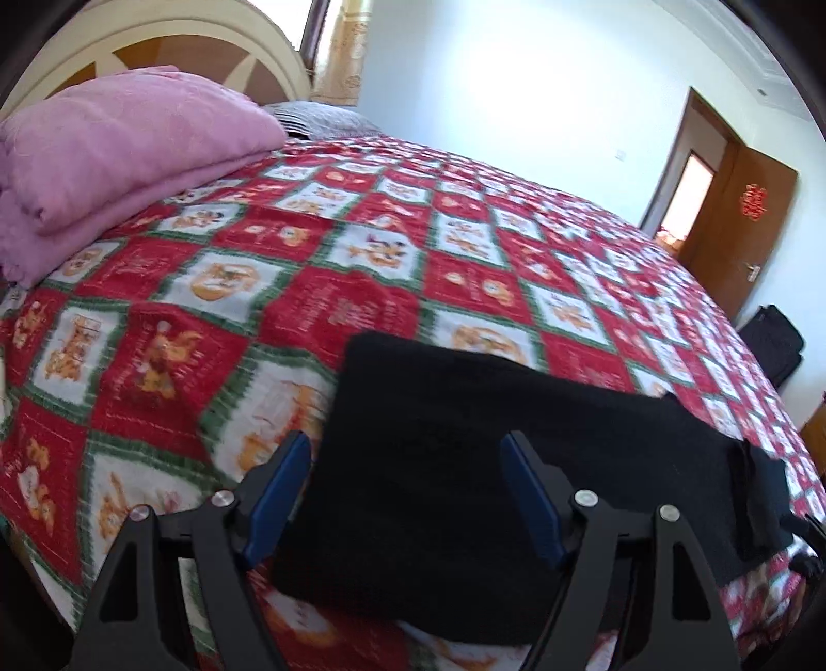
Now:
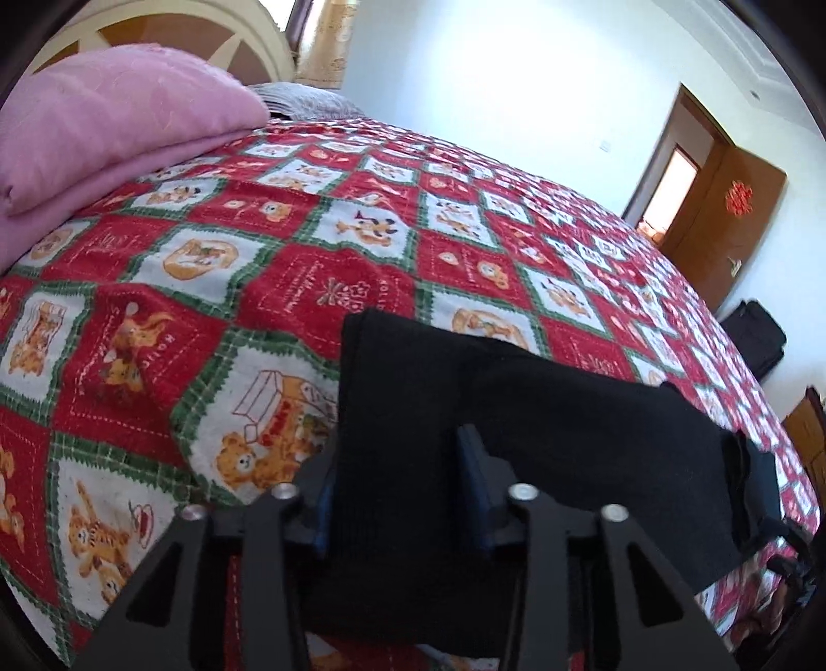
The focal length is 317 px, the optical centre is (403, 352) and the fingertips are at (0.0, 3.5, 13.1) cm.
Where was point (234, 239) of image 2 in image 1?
[254, 263]
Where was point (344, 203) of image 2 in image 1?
[357, 227]
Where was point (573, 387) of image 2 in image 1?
[570, 400]
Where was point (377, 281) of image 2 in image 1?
[384, 302]
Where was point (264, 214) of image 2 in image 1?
[282, 239]
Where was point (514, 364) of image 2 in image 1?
[509, 378]
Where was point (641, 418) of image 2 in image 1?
[640, 429]
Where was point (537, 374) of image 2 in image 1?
[533, 388]
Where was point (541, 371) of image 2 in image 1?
[537, 385]
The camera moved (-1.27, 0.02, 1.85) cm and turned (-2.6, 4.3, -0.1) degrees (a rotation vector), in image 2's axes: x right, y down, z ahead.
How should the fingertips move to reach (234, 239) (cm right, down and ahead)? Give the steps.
In image 1: (254, 263)
Lens distortion: too large to triangulate
Depth by eye ≈ 18.7 cm
Right of the camera ≈ -11.7 cm
Down from the camera ≈ -7.8 cm
Offset = (right, down, depth) − fingertips = (-11.7, -7.8, 18.7) − (0.0, 3.5, 13.1) = (-11.7, -11.3, 5.6) cm
Between the fingers? no
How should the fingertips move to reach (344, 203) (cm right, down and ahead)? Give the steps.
In image 1: (357, 227)
Lens distortion: too large to triangulate
Depth by eye ≈ 27.1 cm
Right of the camera ≈ -5.5 cm
Down from the camera ≈ -14.0 cm
Offset = (right, down, depth) − fingertips = (-5.5, -14.0, 27.1) − (0.0, 3.5, 13.1) = (-5.5, -17.5, 14.0) cm
Between the fingers? no
